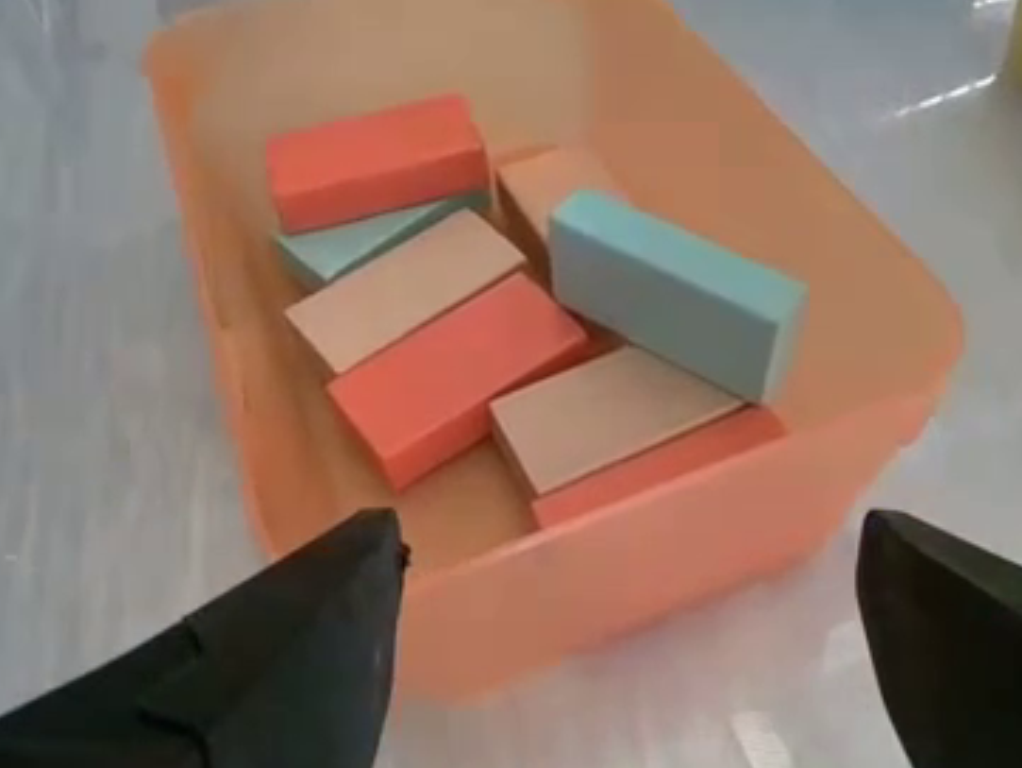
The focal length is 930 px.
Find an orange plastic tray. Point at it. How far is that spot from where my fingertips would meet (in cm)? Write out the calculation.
Where the fingertips would meet: pixel (625, 563), depth ≈ 10.9 cm
Orange plastic tray: pixel (516, 21), depth ≈ 26.8 cm
Forward = object depth - fingertip depth = 26.8 - 10.9 = 15.9 cm
Right of the fingertips ≈ -1.6 cm
Down from the fingertips ≈ -13.0 cm
Total distance = sqrt(forward^2 + right^2 + down^2) = sqrt(15.9^2 + (-1.6)^2 + (-13.0)^2) = 20.6 cm
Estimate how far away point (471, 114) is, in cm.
27.9
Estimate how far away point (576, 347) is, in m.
0.227
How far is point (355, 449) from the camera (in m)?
0.227
